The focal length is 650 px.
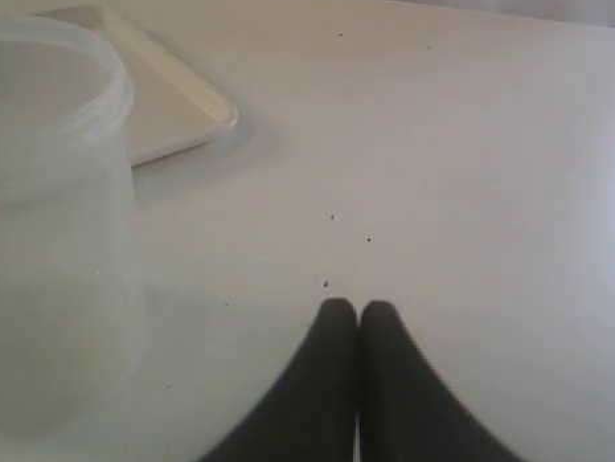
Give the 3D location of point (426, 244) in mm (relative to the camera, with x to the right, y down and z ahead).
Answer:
(71, 8, 386)

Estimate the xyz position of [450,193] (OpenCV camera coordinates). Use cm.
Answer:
(9.4, -2.4, 42.5)

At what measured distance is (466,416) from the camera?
7.7cm

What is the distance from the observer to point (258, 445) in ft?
0.24

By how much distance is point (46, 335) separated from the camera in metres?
0.26

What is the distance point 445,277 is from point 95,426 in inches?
7.54

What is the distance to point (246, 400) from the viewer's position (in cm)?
30.2

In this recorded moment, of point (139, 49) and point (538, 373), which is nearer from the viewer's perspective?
point (538, 373)

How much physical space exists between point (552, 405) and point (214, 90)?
312mm

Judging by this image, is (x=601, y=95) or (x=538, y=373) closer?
(x=538, y=373)

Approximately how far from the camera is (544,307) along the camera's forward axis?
0.35 metres

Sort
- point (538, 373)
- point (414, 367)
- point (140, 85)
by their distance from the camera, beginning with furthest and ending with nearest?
point (140, 85), point (538, 373), point (414, 367)

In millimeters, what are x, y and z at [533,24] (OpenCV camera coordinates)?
(232, -212, 649)

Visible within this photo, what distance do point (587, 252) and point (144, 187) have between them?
27.5cm

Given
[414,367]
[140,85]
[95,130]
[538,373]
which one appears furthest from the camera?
[140,85]

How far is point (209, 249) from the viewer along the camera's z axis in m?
0.38

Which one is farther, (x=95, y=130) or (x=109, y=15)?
(x=109, y=15)

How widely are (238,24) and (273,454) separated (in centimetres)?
57.9

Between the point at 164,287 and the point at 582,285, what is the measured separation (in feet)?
0.76

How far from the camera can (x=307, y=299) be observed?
0.35 m

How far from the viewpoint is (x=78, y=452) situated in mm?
281

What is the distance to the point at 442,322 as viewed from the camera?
1.119 feet

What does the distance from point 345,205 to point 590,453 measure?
0.639 feet
